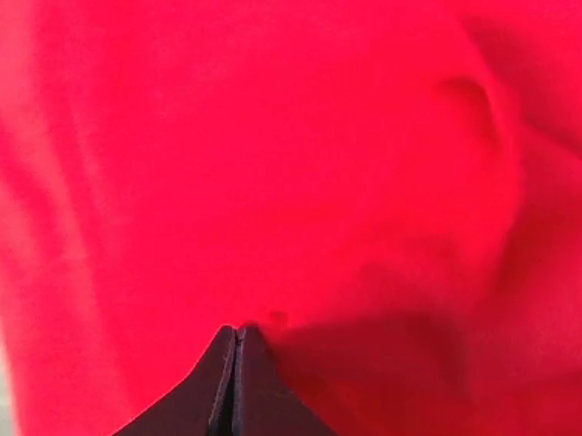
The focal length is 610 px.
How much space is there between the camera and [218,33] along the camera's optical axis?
170 millimetres

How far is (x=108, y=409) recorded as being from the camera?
0.20 m

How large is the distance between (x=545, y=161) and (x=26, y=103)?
0.525 ft

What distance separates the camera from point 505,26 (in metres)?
0.14

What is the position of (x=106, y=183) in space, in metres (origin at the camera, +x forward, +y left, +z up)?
(0.191, 0.059, 0.011)

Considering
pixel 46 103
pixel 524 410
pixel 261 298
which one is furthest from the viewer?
pixel 46 103

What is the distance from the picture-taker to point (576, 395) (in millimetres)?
145

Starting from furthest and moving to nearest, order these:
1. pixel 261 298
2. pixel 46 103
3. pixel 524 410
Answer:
pixel 46 103, pixel 261 298, pixel 524 410

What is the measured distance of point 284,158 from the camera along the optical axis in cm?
16.8

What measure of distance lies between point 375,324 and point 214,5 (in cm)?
9.8

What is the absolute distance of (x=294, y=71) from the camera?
0.16m

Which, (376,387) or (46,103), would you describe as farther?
(46,103)

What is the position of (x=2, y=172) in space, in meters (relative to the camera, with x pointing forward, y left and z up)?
(0.213, 0.104, 0.016)

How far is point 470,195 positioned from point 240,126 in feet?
0.22

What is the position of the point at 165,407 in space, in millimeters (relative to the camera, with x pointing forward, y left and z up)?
(93, 20, -30)

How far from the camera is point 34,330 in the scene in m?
0.21

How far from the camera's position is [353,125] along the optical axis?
159 mm

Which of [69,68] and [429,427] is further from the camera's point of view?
[69,68]

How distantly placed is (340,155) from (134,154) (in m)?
0.07

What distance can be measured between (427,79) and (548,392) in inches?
3.23

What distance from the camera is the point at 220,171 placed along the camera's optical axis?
17.6 centimetres

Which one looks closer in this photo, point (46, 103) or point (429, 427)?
point (429, 427)
